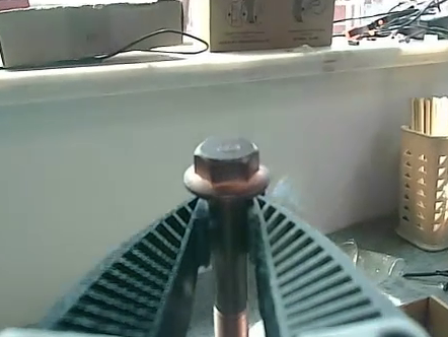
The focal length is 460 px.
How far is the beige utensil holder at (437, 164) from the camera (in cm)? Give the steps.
Actual size ≈ 15.5 cm
Edge pixels: (438, 250), (441, 137)
Size in pixels = √((441 − 438)² + (250 − 137)²) = 113 px
Distance from the camera = focal length × actual size / size in pixels = 460 × 15.5 / 113 = 63.1 cm
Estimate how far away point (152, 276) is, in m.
0.090
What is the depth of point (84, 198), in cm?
49.1
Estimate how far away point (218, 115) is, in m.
0.543
